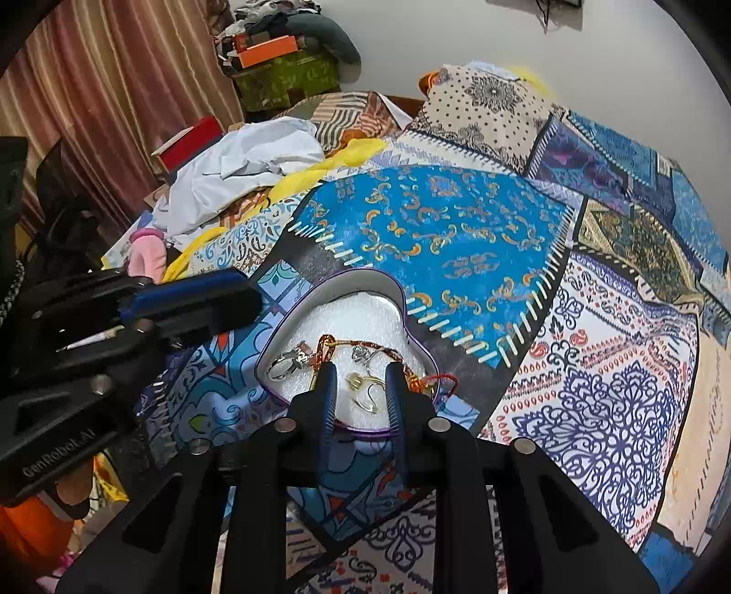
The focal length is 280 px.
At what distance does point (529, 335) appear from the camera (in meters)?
0.172

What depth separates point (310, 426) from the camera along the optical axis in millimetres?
82

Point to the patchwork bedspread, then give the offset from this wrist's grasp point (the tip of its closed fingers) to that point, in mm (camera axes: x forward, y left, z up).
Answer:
[457, 229], offset (96, -85, 99)

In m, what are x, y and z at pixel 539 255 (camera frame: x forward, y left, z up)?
(0.201, -0.156, 0.040)

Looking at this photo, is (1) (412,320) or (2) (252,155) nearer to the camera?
(1) (412,320)

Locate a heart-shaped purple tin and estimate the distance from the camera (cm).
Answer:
(350, 318), 17.5 cm

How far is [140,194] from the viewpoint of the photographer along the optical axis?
1.164 m

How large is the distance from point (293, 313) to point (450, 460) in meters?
0.128

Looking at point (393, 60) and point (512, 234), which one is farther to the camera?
point (393, 60)

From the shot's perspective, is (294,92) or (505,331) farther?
(294,92)

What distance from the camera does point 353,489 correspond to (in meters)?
0.136

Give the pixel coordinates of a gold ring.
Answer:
(368, 393)

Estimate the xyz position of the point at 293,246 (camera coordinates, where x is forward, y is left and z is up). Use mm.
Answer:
(234, 53, 47)

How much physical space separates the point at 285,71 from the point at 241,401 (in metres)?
1.484

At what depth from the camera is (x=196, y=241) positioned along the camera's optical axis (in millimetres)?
495

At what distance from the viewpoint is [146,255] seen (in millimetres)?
484

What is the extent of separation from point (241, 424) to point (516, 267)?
9.02 inches

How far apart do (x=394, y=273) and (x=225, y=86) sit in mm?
1727

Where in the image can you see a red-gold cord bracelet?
[366,346]

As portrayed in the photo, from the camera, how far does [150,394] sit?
0.204 meters

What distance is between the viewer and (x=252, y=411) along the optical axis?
0.169 m
